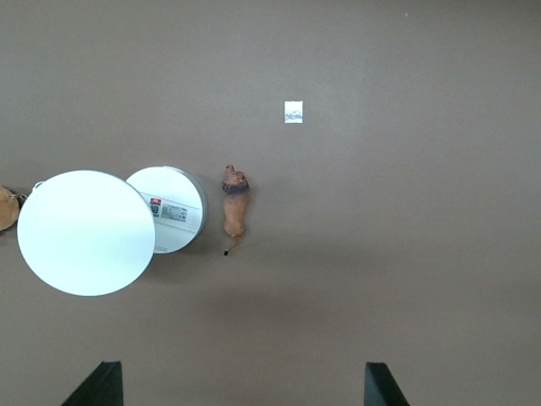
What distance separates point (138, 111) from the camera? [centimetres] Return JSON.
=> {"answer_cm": 56.8}
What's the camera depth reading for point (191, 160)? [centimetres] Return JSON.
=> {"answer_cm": 57.4}
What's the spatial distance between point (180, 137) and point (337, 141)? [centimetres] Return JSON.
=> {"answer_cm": 21.6}
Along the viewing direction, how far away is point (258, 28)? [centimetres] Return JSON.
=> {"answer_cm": 55.4}
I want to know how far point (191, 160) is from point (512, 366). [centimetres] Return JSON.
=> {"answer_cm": 55.8}
